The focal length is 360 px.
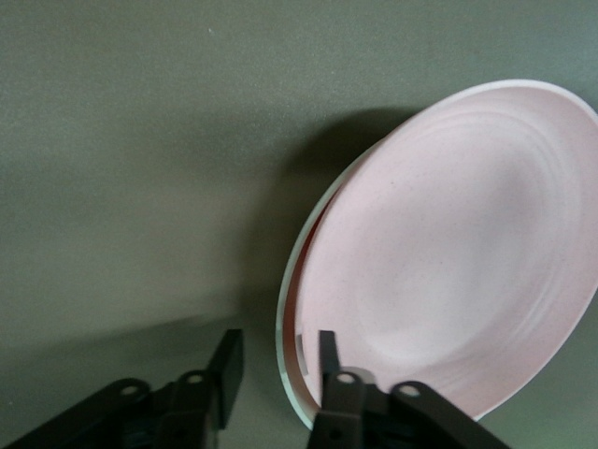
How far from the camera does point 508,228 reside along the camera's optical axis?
190 millimetres

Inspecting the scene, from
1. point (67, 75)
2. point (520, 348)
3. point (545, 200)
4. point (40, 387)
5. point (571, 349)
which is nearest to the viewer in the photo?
point (67, 75)

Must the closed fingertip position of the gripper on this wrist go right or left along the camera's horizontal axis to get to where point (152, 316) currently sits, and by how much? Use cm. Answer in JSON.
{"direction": "left", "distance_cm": 5.7}

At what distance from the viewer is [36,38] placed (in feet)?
0.408

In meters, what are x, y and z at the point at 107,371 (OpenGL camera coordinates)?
(-0.087, -0.064, -0.161)

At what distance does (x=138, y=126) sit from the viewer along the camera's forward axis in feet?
0.468

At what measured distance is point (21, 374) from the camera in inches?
5.84

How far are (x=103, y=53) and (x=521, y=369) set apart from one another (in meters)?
0.265

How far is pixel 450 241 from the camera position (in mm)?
178

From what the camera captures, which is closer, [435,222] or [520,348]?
[435,222]

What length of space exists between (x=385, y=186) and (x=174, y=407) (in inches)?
4.55

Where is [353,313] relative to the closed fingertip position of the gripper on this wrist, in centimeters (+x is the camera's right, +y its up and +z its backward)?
(3.4, 2.3, -0.4)

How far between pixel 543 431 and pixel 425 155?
319 millimetres

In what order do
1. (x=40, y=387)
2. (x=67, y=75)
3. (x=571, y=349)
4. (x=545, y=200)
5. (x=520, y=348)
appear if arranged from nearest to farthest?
(x=67, y=75), (x=40, y=387), (x=545, y=200), (x=520, y=348), (x=571, y=349)

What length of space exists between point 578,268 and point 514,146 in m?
0.091

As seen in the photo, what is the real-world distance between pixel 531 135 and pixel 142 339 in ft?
0.671

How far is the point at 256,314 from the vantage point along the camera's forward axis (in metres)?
0.183

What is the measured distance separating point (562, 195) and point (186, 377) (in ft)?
0.660

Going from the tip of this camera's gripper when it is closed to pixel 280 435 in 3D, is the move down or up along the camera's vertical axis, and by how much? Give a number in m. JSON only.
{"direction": "down", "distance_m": 0.058}

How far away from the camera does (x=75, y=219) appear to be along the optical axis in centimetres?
14.2

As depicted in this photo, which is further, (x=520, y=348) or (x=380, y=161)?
(x=520, y=348)

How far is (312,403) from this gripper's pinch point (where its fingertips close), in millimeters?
30

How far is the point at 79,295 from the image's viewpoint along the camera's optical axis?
0.490ft

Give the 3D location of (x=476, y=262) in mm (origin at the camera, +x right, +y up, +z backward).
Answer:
(91, -18, -188)

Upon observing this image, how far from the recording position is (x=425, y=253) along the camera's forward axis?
0.574ft

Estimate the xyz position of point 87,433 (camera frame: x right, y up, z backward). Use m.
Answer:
(-0.055, -0.052, -0.091)

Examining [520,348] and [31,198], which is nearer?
[31,198]
